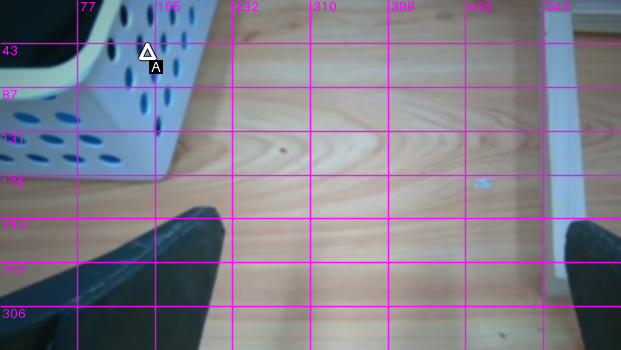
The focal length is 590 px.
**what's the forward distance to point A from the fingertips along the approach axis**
Along the tool axis, point A sits beyond the tool tip by 0.088m.

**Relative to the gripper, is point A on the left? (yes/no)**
Yes

